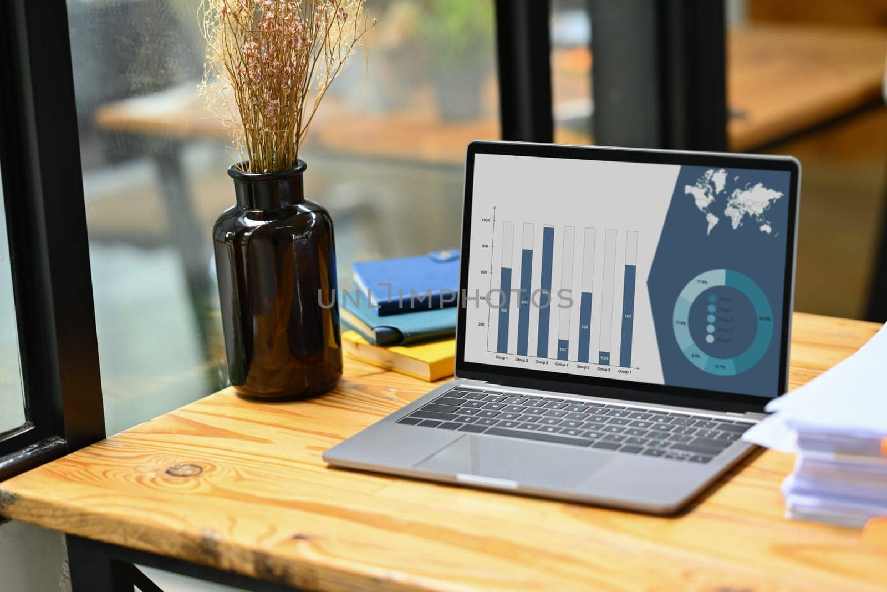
What's the camera's distance to the laptop screen (metres)? Tell me briefly.
Answer:
Roughly 1.26 m.
What's the camera depth reading for the laptop keyboard (metres)? Tell me briefly.
Answer:
About 1.23 m from the camera.
The dark brown vase and the surface at (636, 477): which of them is farther from the lens? Answer in a sentence.
Answer:
The dark brown vase is further away.
From the camera's point of view, is the surface at (13, 308) or the surface at (421, 297) farther away? Answer in a sentence.
Answer:
The surface at (421, 297) is further away.
camera to the yellow book distance pls
I need it in metres. Tell me briefly.
Answer:
1.39 m.
